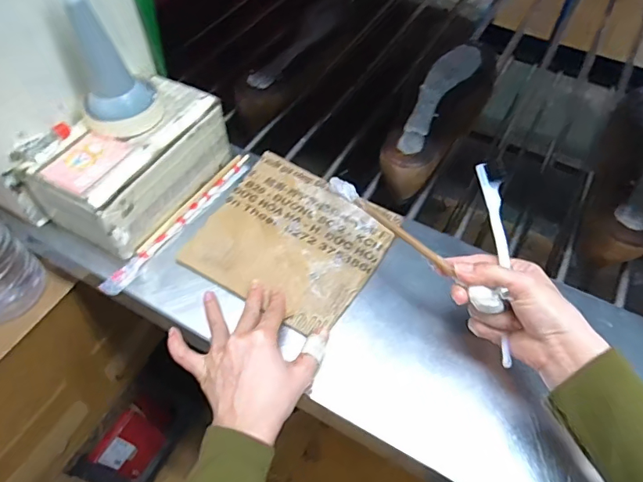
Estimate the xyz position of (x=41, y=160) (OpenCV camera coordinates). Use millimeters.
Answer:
(-289, -84, 480)

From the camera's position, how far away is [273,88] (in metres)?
0.701

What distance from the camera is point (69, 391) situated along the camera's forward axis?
67.7 cm

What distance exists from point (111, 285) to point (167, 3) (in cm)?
64.9

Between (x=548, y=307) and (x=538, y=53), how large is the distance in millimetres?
1097

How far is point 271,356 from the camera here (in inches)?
15.54

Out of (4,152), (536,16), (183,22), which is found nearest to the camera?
(4,152)

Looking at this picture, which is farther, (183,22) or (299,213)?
(183,22)

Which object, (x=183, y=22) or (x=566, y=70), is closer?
(x=183, y=22)

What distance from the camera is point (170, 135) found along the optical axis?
1.647 ft

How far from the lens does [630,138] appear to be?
59.8cm

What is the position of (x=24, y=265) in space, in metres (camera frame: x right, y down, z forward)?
(-0.357, 0.030, 0.559)

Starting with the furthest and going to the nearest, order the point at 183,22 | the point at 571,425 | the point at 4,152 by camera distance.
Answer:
the point at 183,22
the point at 4,152
the point at 571,425

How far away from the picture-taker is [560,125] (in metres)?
1.252

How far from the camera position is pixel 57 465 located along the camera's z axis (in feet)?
2.308

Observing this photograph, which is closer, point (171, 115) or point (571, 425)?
point (571, 425)

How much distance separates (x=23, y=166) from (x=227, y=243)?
0.221 metres

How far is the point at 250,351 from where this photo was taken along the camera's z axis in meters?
0.390

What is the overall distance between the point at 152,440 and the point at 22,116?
0.808 meters

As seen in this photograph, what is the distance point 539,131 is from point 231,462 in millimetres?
1249

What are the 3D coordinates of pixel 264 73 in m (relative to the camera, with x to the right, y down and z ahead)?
(-0.086, -0.252, 0.699)

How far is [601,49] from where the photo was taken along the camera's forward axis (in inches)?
43.68

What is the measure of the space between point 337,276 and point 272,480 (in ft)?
2.664
